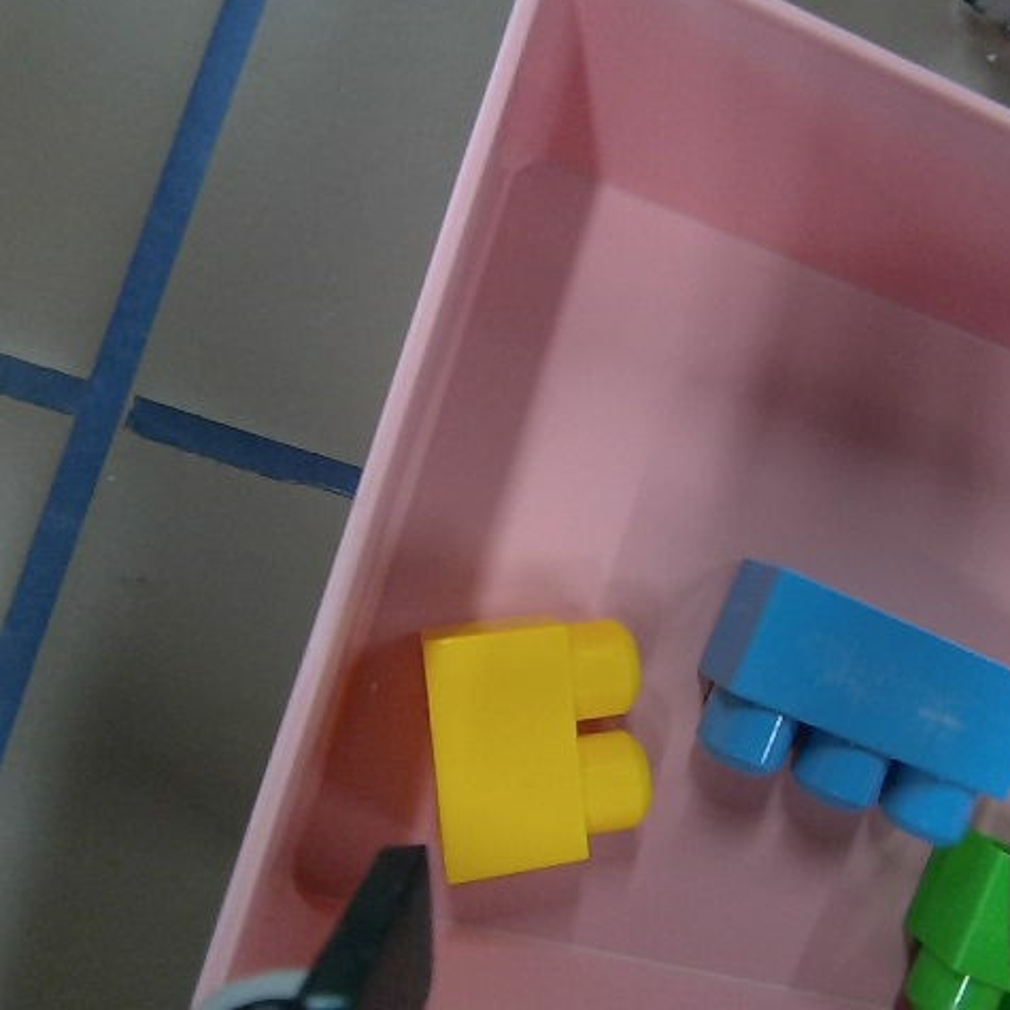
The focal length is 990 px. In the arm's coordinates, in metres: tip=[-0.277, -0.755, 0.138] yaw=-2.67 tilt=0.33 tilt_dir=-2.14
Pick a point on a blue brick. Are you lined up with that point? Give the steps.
Blue brick: pixel (881, 702)
Where the gripper would land: (584, 735)
Gap right in the picture ≈ 0.085 m
Gap up in the picture ≈ 0.005 m
Picture right, in the arm's axes = (cos(yaw), sin(yaw)) = (cos(-2.67), sin(-2.67)) = (-0.891, -0.454)
Picture up, in the arm's axes = (-sin(yaw), cos(yaw)) = (0.454, -0.891)
Move = gap right × picture right + gap up × picture up = 0.085 × (-0.891, -0.454) + 0.005 × (0.454, -0.891) = (-0.073, -0.043) m
Target = tip + move = (-0.277, -0.755) + (-0.073, -0.043) = (-0.350, -0.798) m
Length of the move = √((-0.073)² + (-0.043)²) = 0.085 m
Lined up (within 0.02 m)? 0.085 ≥ 0.02, so no
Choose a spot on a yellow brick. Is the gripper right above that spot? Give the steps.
Yellow brick: pixel (515, 758)
Where the gripper would land: (584, 735)
Gap right in the picture ≈ -0.020 m
Gap up in the picture ≈ -0.003 m
Picture right, in the arm's axes = (cos(yaw), sin(yaw)) = (cos(-2.67), sin(-2.67)) = (-0.891, -0.454)
Picture up, in the arm's axes = (-sin(yaw), cos(yaw)) = (0.454, -0.891)
Move = gap right × picture right + gap up × picture up = -0.020 × (-0.891, -0.454) + (-0.003) × (0.454, -0.891) = (0.016, 0.012) m
Target = tip + move = (-0.277, -0.755) + (0.016, 0.012) = (-0.261, -0.743) m
Length of the move = √(0.016² + 0.012²) = 0.02000 m
Lined up (within 0.02 m)? 0.02000 ≥ 0.02, so no
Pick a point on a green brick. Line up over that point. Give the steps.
Green brick: pixel (987, 915)
Where the gripper would land: (584, 735)
Gap right in the picture ≈ 0.120 m
Gap up in the picture ≈ -0.060 m
Picture right, in the arm's axes = (cos(yaw), sin(yaw)) = (cos(-2.67), sin(-2.67)) = (-0.891, -0.454)
Picture up, in the arm's axes = (-sin(yaw), cos(yaw)) = (0.454, -0.891)
Move = gap right × picture right + gap up × picture up = 0.120 × (-0.891, -0.454) + (-0.060) × (0.454, -0.891) = (-0.134, -0.001) m
Target = tip + move = (-0.277, -0.755) + (-0.134, -0.001) = (-0.411, -0.756) m
Length of the move = √((-0.134)² + (-0.001)²) = 0.134 m
Lined up already (within 0.02 m)? 0.134 ≥ 0.02, so no
